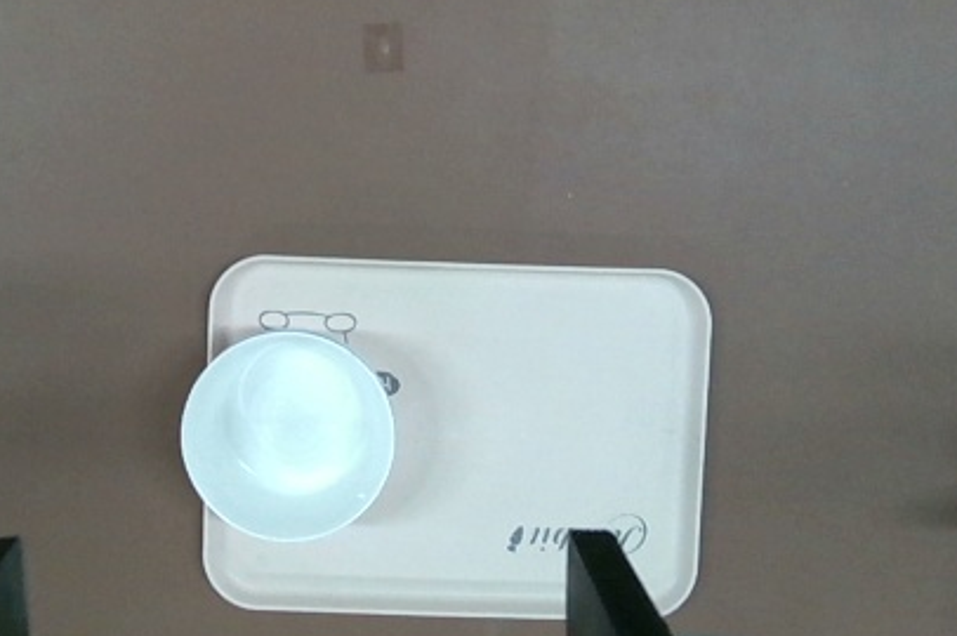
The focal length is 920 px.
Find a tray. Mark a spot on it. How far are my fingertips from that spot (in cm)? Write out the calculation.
Where the fingertips would meet: at (301, 550), depth: about 16.4 cm
Tray: at (548, 401), depth: about 56.5 cm
Ahead = object depth - fingertip depth = 56.5 - 16.4 = 40.1 cm
Right of the fingertips: about 12.8 cm
Down from the fingertips: about 5.9 cm
Total distance = sqrt(ahead^2 + right^2 + down^2) = sqrt(40.1^2 + 12.8^2 + 5.9^2) = 42.5 cm
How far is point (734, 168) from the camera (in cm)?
56.0
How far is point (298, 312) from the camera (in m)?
0.56
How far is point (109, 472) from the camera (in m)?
0.57
